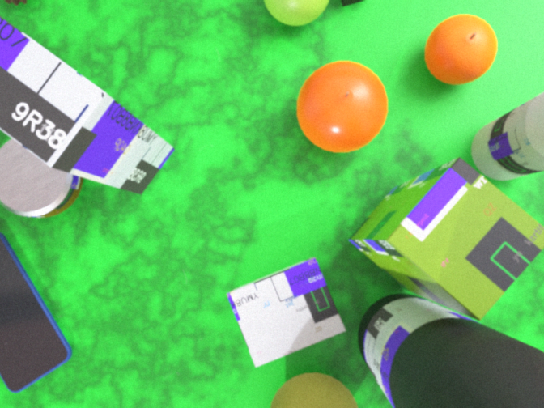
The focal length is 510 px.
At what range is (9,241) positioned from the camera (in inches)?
20.61

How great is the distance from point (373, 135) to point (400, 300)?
151 millimetres

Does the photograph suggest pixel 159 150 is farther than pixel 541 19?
No

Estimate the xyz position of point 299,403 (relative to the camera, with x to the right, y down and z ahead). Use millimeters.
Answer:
(24, 171, 438)

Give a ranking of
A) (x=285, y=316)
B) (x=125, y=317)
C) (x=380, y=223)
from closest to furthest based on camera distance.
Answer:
(x=380, y=223), (x=285, y=316), (x=125, y=317)

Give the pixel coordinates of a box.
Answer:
(285, 312)

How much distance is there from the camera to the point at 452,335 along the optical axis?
0.305m

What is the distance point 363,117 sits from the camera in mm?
450

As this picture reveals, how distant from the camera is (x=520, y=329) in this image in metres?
0.504

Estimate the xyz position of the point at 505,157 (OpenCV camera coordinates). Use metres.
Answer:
(0.202, -0.040, 0.450)

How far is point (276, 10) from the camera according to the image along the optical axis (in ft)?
1.612

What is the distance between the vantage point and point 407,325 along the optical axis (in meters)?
0.374

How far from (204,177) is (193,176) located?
0.011 m

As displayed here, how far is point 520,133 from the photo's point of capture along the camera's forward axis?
411 millimetres

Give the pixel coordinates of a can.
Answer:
[31, 183]

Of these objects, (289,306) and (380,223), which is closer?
(380,223)

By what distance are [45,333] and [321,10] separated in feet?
1.383

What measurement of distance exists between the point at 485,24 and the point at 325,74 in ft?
0.508

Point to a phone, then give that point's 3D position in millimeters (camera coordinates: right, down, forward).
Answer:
(6, 312), at (-269, 110, 510)
